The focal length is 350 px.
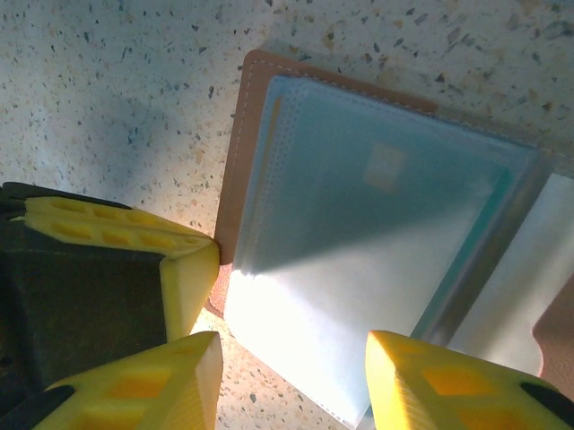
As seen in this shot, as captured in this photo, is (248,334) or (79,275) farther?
(248,334)

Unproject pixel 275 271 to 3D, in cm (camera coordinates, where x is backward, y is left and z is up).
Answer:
(-11.3, 0.4, -1.7)

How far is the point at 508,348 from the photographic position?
0.090m

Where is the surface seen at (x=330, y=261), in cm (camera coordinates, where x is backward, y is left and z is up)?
(-10.0, -1.2, -1.2)

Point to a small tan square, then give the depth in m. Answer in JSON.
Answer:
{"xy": [386, 167], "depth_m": 0.085}

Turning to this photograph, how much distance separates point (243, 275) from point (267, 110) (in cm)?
5.6

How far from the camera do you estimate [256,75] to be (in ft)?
0.373

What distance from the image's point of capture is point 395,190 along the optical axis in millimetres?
85

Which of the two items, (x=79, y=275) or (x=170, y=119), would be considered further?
(x=170, y=119)

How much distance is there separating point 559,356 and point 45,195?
15.6 cm

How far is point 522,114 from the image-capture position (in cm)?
8.1

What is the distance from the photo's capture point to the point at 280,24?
0.105 metres

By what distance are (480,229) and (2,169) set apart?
275mm

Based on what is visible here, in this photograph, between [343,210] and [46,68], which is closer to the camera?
[343,210]

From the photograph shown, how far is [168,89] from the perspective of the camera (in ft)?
0.443

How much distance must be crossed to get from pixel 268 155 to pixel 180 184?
5.6cm

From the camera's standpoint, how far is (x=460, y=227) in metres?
0.082

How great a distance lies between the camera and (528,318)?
8.7 centimetres
